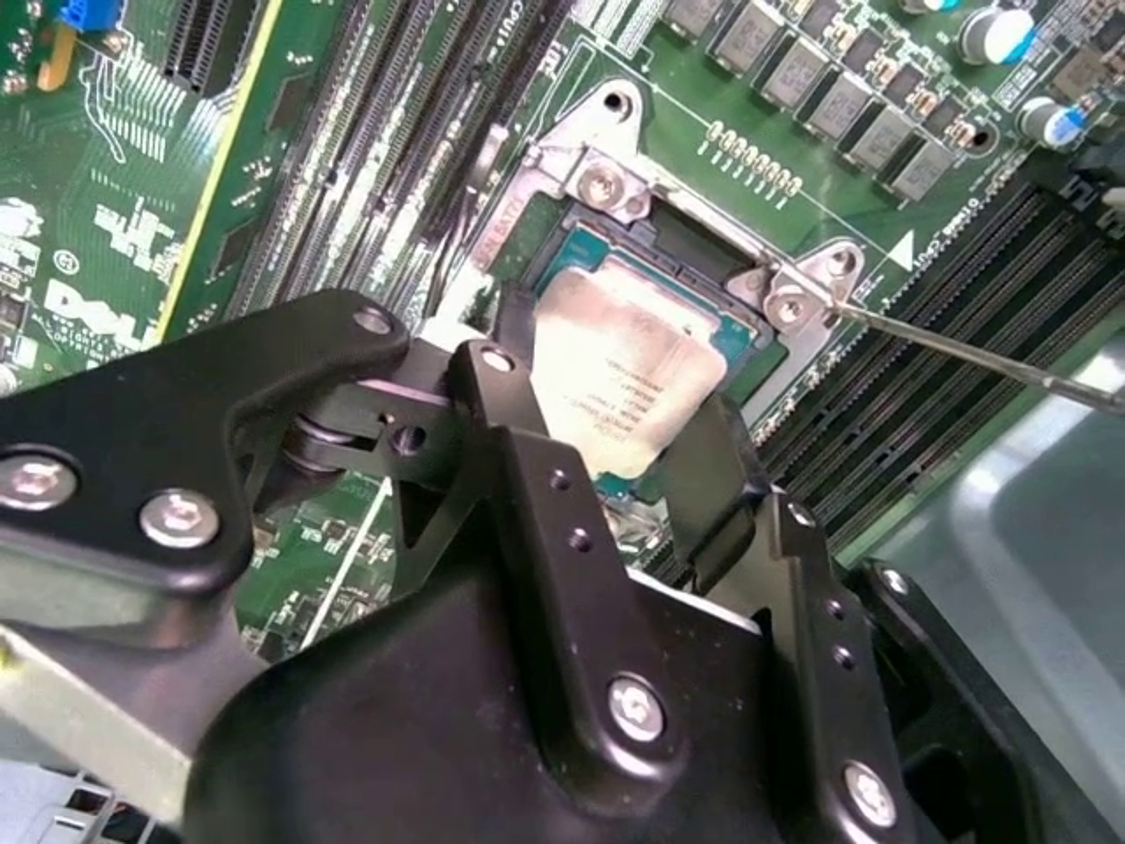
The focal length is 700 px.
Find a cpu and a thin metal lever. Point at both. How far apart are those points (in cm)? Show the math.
Cpu: pixel (626, 378), depth ≈ 15.2 cm
Thin metal lever: pixel (983, 357), depth ≈ 10.9 cm
Difference across the image ≈ 5.2 cm
Depth difference = 15.2 − 10.9 = 4.3 cm
Total distance = √(difference across the image² + depth difference²) = √(5.2² + 4.3²) = 6.7 cm
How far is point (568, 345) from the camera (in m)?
0.148
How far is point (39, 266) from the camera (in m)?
0.149
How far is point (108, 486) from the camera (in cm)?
6.3
